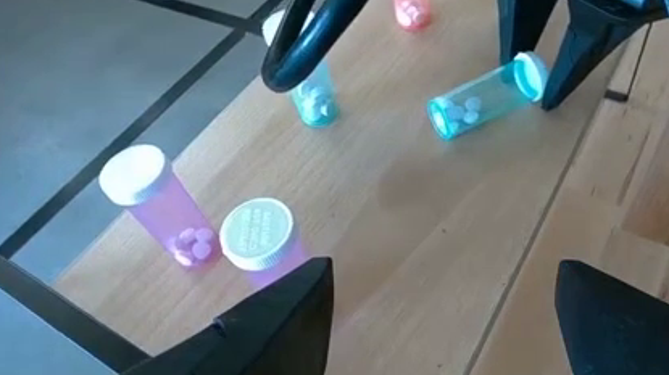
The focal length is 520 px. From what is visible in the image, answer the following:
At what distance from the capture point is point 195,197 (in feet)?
0.940

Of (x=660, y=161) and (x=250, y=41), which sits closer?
(x=660, y=161)

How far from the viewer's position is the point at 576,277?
0.091m

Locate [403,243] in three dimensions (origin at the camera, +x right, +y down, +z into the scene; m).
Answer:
(0.033, 0.026, 0.239)

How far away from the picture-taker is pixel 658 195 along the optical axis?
14.98 inches

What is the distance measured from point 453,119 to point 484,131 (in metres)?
0.018

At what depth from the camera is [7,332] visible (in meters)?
1.485

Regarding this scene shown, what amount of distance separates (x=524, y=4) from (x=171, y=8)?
7.533 ft

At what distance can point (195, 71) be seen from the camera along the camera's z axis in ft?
6.584

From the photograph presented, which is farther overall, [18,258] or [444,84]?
[18,258]

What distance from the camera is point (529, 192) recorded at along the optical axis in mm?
239

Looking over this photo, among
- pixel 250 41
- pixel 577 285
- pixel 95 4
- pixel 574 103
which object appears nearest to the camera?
pixel 577 285

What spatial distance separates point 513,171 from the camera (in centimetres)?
24.9

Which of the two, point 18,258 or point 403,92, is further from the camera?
point 18,258

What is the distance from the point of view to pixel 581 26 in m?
0.232

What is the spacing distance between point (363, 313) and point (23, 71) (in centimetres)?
241.2

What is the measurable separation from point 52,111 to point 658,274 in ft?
6.952

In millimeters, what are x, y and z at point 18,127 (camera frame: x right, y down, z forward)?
(-1104, -210, 2010)

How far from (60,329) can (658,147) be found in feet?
1.420

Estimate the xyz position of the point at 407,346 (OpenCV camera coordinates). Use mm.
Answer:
(30, 65, 210)

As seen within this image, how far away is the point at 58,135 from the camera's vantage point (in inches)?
76.25

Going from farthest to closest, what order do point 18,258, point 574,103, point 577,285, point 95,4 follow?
point 95,4 > point 18,258 > point 574,103 > point 577,285

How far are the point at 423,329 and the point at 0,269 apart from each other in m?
0.180
